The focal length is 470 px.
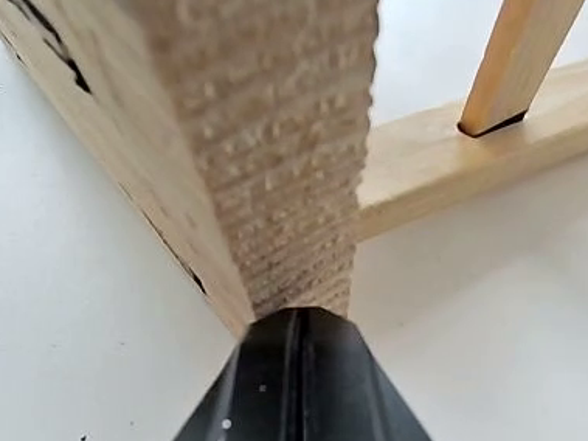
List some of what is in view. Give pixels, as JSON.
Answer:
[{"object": "crossbar", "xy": [548, 5]}]

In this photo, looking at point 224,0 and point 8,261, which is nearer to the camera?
point 224,0

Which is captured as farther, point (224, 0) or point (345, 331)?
point (345, 331)

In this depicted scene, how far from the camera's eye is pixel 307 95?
70mm

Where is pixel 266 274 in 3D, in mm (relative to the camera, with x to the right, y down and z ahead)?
(-5, 10, 84)

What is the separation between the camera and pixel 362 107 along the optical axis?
7.5 centimetres

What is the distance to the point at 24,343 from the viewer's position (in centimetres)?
16.3

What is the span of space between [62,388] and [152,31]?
0.450 ft

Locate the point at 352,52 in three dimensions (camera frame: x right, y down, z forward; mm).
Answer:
(8, -23, 69)

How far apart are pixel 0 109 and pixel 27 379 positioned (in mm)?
135

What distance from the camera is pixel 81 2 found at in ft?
0.225

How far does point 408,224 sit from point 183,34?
141mm

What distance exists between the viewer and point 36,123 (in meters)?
0.227

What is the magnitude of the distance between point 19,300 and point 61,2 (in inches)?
5.11

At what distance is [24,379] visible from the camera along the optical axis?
6.11 inches

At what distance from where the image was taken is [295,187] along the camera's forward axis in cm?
7.6

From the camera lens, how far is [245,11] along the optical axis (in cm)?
5.8
